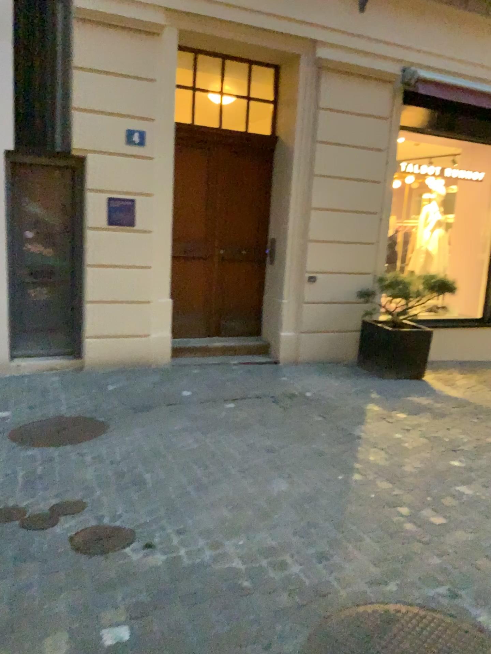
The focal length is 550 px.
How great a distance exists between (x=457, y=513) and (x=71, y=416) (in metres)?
2.91

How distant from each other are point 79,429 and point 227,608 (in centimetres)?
234

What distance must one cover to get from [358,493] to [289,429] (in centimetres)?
116

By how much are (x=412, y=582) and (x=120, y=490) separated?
5.24 ft

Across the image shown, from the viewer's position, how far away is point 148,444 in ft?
12.4

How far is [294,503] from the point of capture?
2928mm

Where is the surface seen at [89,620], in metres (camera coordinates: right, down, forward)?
(-0.55, 1.06, 1.93)

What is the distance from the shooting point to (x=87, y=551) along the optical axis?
239cm

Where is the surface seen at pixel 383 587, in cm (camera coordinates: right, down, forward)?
(55, 107, 218)

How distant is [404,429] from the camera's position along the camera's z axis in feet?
14.3

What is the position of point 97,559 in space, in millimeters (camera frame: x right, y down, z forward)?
(-629, 1023, 2334)

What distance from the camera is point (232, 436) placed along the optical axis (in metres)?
3.99

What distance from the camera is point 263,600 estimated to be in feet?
6.84

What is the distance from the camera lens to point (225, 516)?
276 cm

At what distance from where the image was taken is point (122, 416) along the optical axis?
4.39 metres

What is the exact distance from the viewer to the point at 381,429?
14.2 feet
